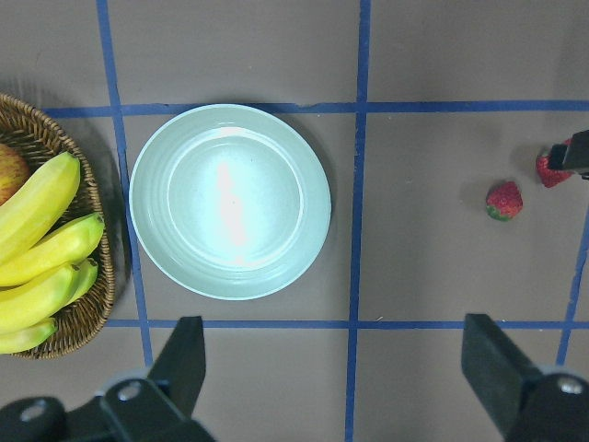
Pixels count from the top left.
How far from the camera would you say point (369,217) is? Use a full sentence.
Looking through the camera, point (369,217) is about 44.6 cm away.
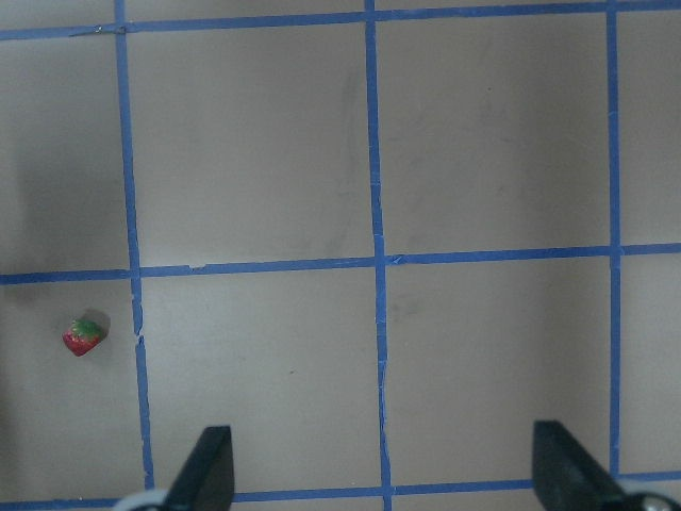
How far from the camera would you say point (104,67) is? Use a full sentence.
Looking through the camera, point (104,67) is about 47.6 cm away.
